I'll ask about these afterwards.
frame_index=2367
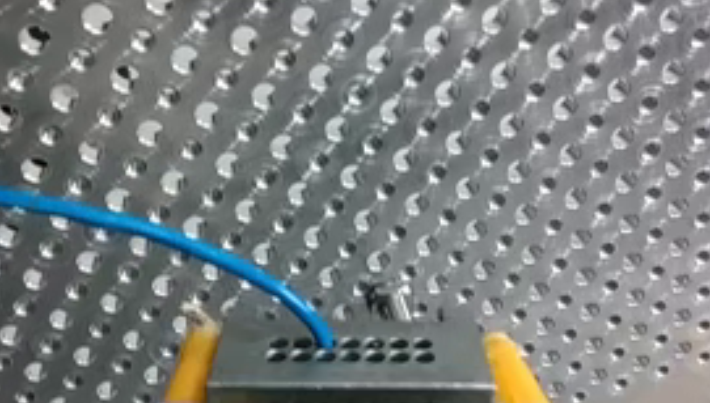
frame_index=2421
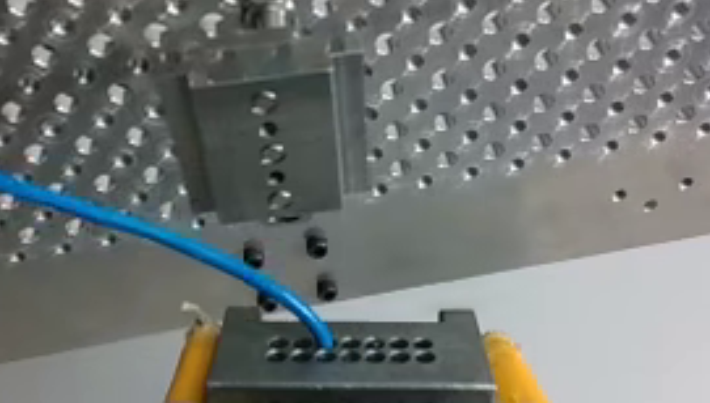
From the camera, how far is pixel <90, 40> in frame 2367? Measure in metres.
0.25m

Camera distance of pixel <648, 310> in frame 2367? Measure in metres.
0.34m

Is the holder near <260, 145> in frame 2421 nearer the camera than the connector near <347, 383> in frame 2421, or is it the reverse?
the connector

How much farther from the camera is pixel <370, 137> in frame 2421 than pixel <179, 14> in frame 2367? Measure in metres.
0.08m

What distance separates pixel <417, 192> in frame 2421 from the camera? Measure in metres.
0.34m

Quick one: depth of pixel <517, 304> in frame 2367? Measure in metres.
0.33m

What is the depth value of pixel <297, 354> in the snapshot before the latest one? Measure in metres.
0.12m

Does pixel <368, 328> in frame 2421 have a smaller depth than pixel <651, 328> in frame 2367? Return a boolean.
true

